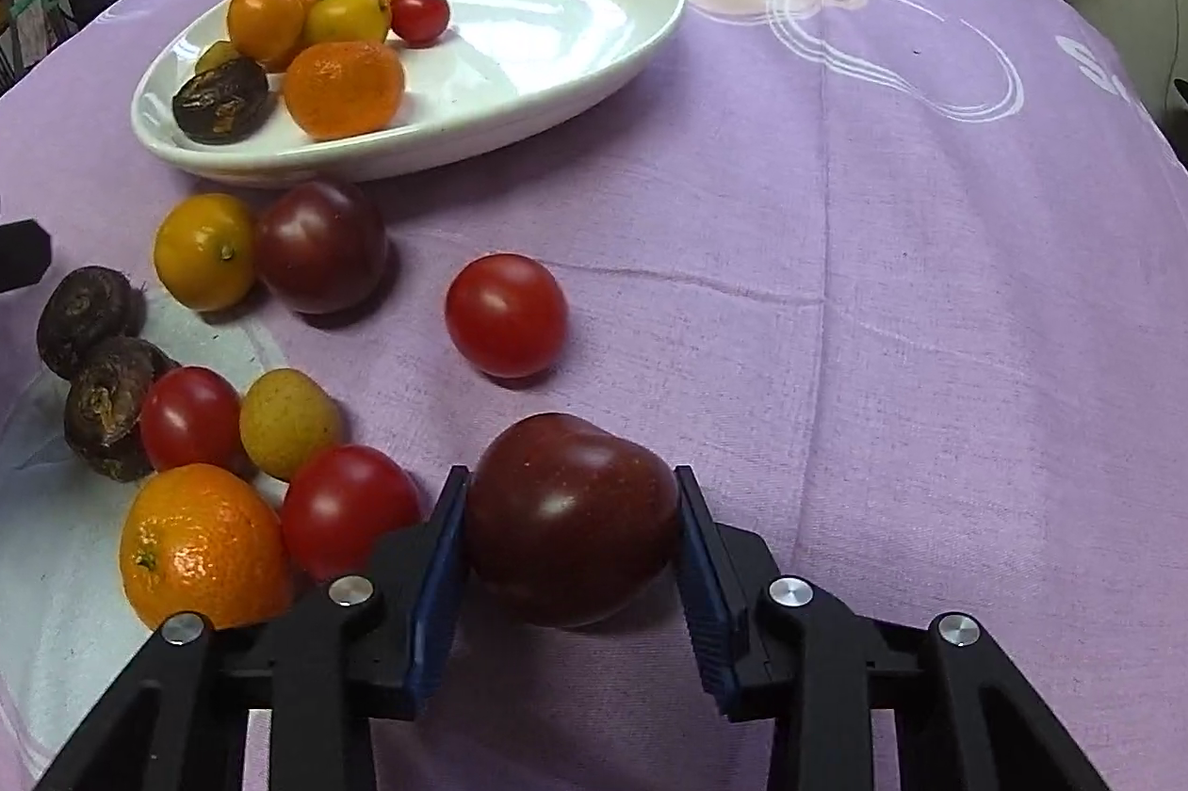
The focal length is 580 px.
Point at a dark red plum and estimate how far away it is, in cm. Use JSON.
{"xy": [570, 517], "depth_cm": 9.3}
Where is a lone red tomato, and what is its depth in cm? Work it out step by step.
Position in the image: (505, 314)
Opposite edges: (504, 252), (509, 380)
Apparent size = √((509 - 504)² + (380 - 252)²) = 128 px
Physical size ≈ 3.2 cm
Depth = focal length · physical size / apparent size = 580 · 3.2 / 128 = 14.5 cm
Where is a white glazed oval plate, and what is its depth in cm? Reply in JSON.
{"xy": [570, 3], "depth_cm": 26.5}
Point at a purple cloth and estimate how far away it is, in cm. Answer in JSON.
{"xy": [899, 276], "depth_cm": 16.2}
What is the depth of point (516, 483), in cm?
9.8
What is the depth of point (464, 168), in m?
0.20
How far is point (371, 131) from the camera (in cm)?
18.7
